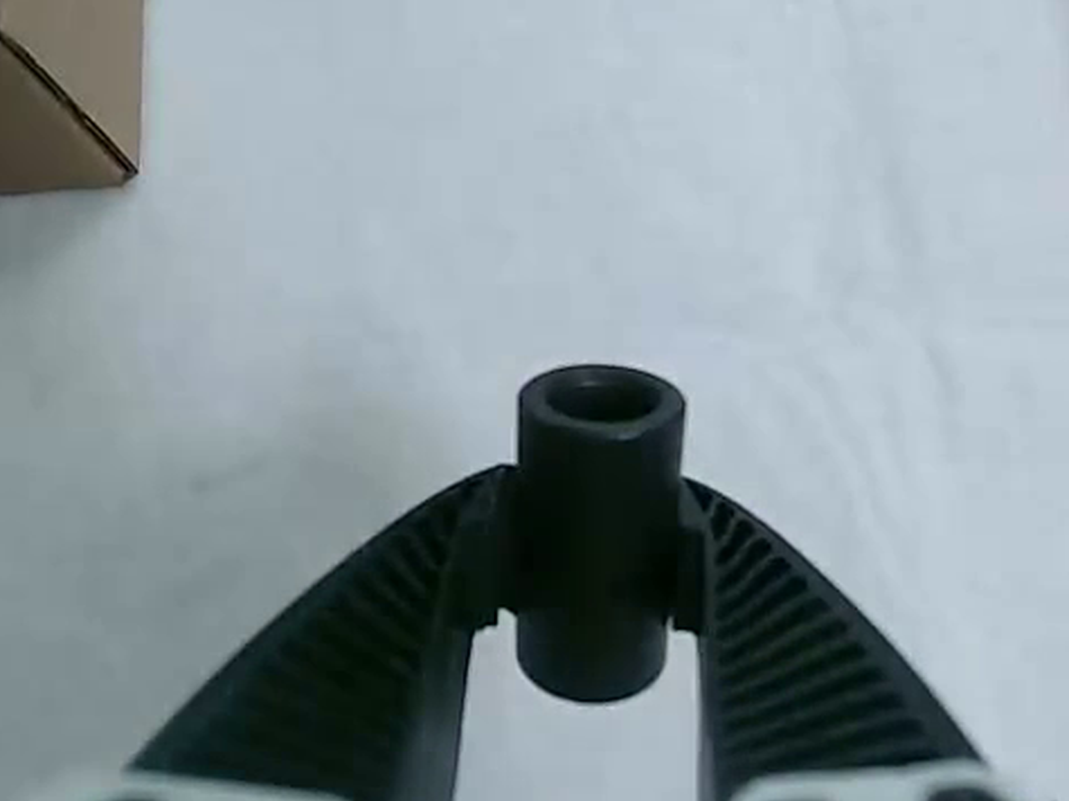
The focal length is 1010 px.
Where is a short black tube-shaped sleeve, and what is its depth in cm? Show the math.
Pixel: (599, 435)
Edge pixels: (591, 701), (602, 368)
Span in the image = sqrt((602 - 591)^2 + (701 - 368)^2) = 333 px
Physical span: about 4.3 cm
Depth = focal length * physical span / span in the image = 1010 * 4.3 / 333 = 13.0 cm
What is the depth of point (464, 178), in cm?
21.6
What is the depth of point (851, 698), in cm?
9.1
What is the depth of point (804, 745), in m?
0.085
